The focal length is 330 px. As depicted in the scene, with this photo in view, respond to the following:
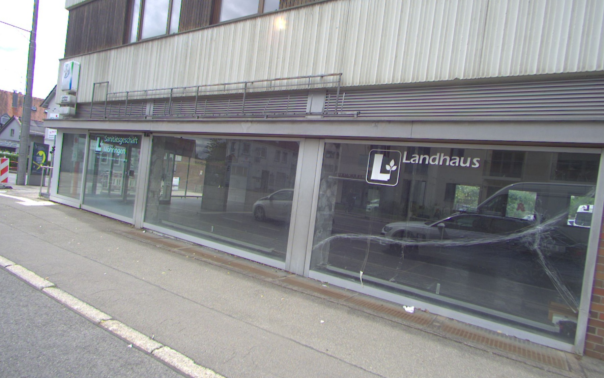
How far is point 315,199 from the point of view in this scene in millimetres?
5576

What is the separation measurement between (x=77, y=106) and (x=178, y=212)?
4324mm

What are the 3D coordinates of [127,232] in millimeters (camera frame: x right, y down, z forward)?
(-4038, 972, 7762)

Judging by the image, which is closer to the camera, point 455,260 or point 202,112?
point 202,112

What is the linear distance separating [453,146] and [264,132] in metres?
3.05

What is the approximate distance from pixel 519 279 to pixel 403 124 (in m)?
5.08

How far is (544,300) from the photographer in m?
5.52

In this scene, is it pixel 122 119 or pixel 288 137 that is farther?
pixel 122 119

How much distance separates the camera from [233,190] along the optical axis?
65.9 ft

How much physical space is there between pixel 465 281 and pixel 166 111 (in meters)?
7.38

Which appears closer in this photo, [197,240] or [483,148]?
[483,148]

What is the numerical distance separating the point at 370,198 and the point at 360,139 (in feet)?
51.3

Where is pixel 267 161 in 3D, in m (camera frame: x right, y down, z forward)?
(-1.30, -1.00, 12.77)

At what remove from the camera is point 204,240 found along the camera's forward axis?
23.1 feet

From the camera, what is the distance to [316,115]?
5.45 meters

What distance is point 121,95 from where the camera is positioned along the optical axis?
8.94m

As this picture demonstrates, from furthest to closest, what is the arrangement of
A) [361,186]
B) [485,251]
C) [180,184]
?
[180,184] → [361,186] → [485,251]

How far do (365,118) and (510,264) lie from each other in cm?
718

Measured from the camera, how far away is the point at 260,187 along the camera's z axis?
42.0 feet

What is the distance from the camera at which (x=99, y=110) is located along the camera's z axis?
9722 millimetres

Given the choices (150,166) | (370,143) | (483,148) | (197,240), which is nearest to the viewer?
(483,148)

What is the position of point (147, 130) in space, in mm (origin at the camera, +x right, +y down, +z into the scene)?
(-3590, -1294, 7835)

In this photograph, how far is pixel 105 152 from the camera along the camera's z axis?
945 cm
